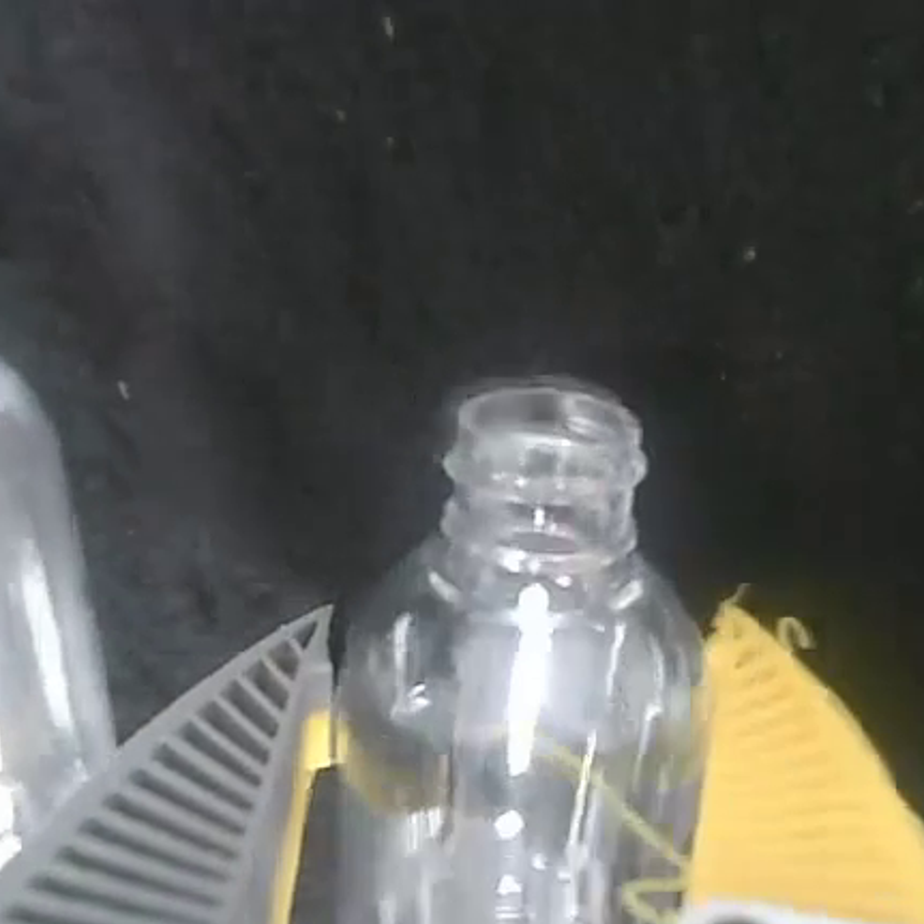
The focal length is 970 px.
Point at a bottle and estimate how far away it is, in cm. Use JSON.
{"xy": [524, 695], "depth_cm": 12.8}
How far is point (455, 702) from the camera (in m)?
0.13
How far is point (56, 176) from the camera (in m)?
0.11
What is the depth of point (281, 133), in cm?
11.1
